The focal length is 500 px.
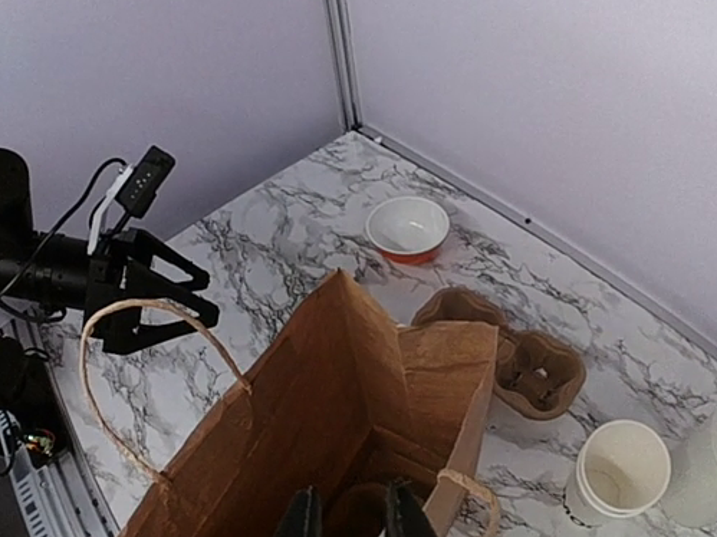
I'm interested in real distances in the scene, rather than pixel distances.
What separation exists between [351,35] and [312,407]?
0.75 meters

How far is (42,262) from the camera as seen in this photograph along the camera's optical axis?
0.32m

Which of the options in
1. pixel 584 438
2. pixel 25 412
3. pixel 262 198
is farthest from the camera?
pixel 262 198

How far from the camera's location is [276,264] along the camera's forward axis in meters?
0.75

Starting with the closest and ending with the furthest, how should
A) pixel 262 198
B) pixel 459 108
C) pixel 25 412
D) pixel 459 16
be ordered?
pixel 25 412, pixel 459 16, pixel 459 108, pixel 262 198

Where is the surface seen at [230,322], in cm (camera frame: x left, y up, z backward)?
(18.1, -7.7, -68.5)

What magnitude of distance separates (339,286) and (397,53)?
0.61 metres

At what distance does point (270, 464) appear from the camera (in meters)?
0.32

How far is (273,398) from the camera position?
0.29 m

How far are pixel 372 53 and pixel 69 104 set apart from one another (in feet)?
1.74

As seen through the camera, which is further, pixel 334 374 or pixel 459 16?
pixel 459 16

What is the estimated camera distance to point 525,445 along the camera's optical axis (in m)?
0.52

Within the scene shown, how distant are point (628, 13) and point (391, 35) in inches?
16.92

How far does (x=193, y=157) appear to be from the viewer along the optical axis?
83.1 centimetres

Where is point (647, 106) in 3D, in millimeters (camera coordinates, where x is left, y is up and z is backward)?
(-341, 188, -494)

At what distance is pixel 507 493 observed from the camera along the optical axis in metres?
0.49

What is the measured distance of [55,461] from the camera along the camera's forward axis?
1.809 ft

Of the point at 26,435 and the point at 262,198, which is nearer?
the point at 26,435

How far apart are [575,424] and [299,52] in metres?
0.76

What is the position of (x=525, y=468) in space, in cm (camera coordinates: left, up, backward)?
(-18.6, -22.4, -50.3)

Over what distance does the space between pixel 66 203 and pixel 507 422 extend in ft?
2.39

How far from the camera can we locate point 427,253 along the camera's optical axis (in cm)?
67.4
